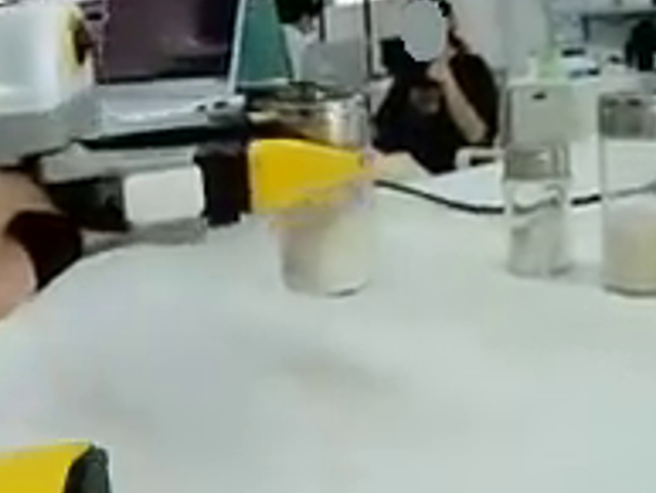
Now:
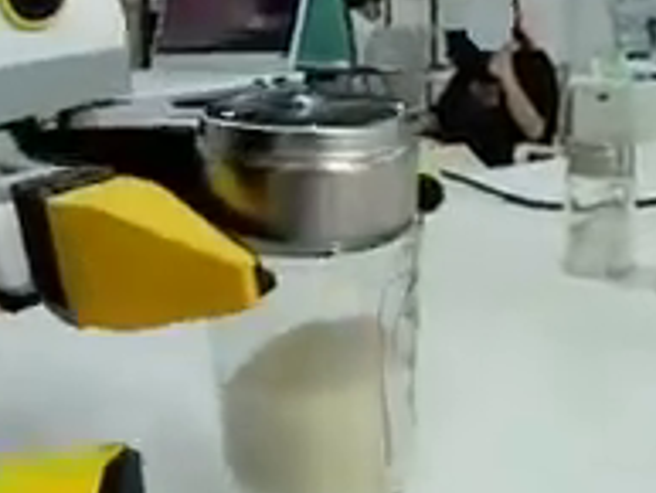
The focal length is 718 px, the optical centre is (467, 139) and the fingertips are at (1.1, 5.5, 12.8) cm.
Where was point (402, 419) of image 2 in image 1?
[358, 422]
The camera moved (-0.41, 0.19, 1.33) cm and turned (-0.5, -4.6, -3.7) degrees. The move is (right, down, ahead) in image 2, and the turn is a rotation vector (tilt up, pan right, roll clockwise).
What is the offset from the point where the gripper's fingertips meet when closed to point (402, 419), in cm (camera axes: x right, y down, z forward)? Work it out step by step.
In image 1: (358, 422)
Lens distortion: too large to triangulate
Depth by eye: about 14.0 cm
Right of the camera: about -1.3 cm
Down from the camera: about 5.8 cm
From the fingertips = (right, down, depth) - fingertips = (-1.3, 5.8, 14.0) - (1.1, 5.5, 12.8) = (-2.4, 0.3, 1.2) cm
Between the fingers? maybe
